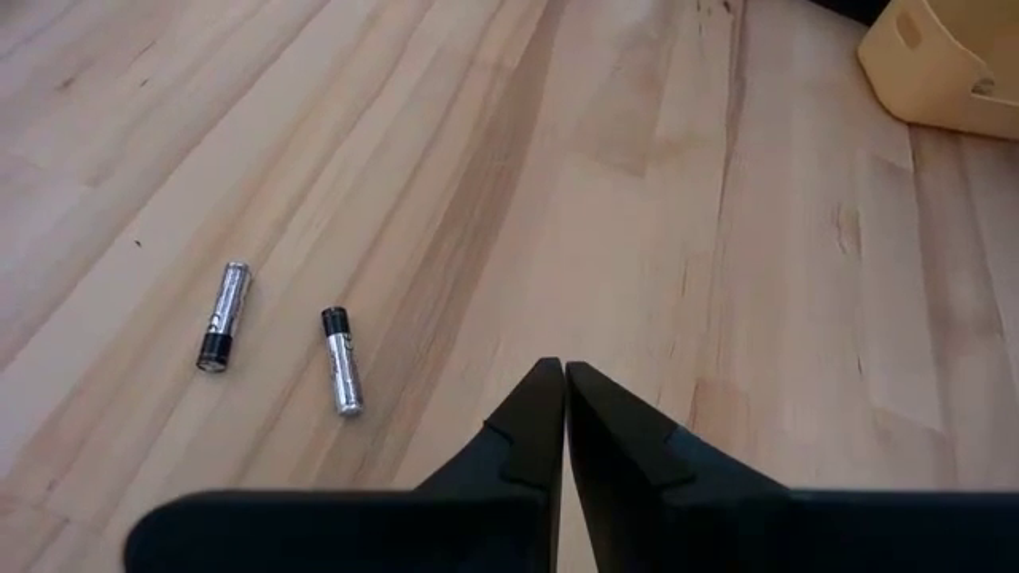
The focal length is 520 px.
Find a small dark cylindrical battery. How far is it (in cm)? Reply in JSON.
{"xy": [214, 357], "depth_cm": 18.9}
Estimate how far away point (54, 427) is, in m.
0.174
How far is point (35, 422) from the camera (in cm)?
17.4
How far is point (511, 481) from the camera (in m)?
0.058
